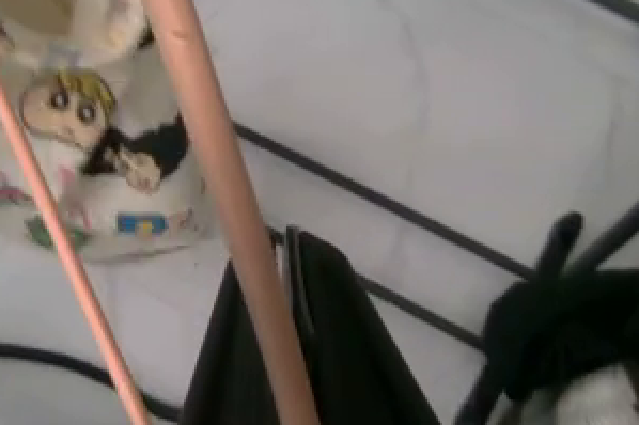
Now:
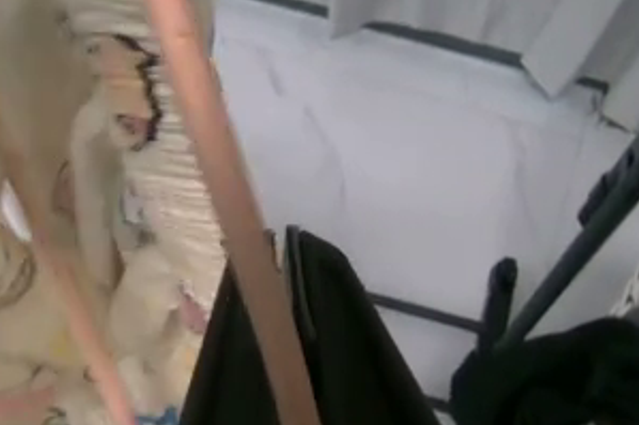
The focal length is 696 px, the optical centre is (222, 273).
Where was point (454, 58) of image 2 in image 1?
[572, 0]
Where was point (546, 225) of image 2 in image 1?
[624, 189]
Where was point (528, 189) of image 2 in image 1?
[615, 149]
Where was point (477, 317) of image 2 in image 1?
[530, 264]
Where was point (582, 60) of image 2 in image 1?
out of view
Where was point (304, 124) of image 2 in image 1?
[400, 40]
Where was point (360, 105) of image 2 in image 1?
[461, 31]
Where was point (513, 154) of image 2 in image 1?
[609, 111]
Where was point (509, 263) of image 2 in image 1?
[575, 218]
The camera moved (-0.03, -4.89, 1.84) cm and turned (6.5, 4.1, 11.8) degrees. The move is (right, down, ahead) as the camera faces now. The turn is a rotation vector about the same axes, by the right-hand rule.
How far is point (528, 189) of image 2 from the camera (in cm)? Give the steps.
In image 1: (615, 149)
Lens distortion: small
Without the rotation = (615, 149) rotated by (-6.5, -4.1, -11.8) degrees = (522, 163)
Disparity in y = 163 - 189 = -26 px
Pixels from centre = 163 - 273 = -110 px
Depth = (focal length * move down - pixels from centre * move ahead) / disparity = (696 * (-4.89) - (-110) * 1.84) / (-26) = (-3403.44 - (-202.4)) / (-26) = -3201.04 / (-26) = 123.1 cm
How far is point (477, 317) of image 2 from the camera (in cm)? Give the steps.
In image 1: (530, 264)
Lens distortion: small
Without the rotation = (530, 264) rotated by (-6.5, -4.1, -11.8) degrees = (472, 286)
Disparity in y = 286 - 317 = -31 px
Pixels from centre = 286 - 273 = 13 px
Depth = (focal length * move down - pixels from centre * move ahead) / disparity = (696 * (-4.89) - 13 * 1.84) / (-31) = (-3403.44 - 23.92) / (-31) = -3427.36 / (-31) = 110.6 cm
